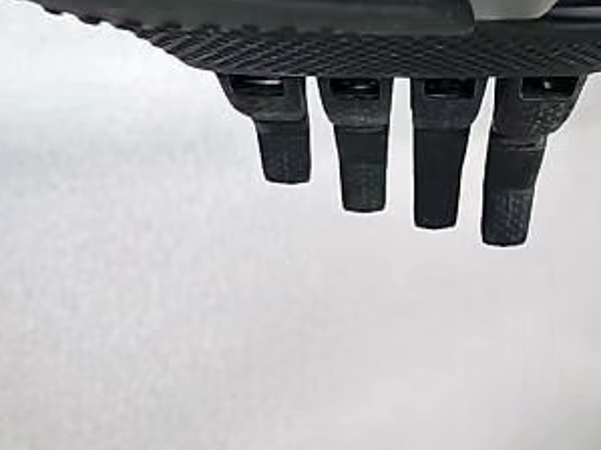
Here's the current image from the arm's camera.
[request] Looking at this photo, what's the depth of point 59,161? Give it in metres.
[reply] 0.559 metres.
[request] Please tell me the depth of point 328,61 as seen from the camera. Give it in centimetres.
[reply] 9.6 centimetres.
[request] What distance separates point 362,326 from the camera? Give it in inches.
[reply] 32.5 inches.
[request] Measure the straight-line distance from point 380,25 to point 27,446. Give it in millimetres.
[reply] 582 millimetres.
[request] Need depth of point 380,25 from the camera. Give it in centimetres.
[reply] 6.6 centimetres.
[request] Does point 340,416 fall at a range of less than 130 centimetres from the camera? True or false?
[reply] True.
